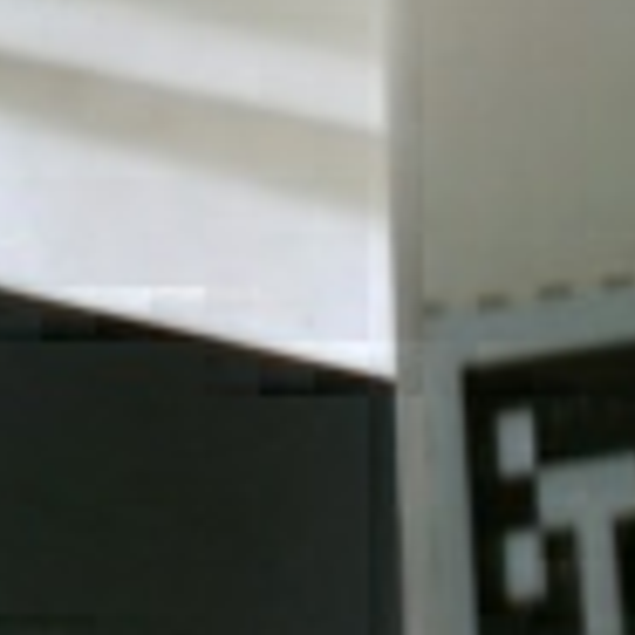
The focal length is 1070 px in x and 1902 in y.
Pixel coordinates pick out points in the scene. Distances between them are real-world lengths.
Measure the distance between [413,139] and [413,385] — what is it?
0.037ft

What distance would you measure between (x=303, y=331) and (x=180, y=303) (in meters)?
0.02

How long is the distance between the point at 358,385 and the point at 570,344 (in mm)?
131

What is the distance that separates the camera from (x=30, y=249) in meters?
0.14

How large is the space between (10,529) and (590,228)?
7.43 inches

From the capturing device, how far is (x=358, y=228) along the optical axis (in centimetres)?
13.6

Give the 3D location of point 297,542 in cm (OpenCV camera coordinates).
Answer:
(-0.4, 2.7, 24.1)

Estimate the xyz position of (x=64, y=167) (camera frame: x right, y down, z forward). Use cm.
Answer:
(-3.0, -1.0, 13.5)

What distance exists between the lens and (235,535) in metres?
0.24

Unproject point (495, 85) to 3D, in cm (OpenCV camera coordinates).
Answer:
(1.4, -1.0, 8.4)

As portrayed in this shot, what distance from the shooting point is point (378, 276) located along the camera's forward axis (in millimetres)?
141

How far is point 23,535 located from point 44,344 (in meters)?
0.05

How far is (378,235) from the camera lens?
0.449 feet

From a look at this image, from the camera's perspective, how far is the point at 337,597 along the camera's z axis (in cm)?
25.3

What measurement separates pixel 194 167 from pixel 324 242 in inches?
0.66

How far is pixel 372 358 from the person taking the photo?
15.0 cm

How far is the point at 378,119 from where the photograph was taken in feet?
0.44

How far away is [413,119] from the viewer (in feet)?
0.28
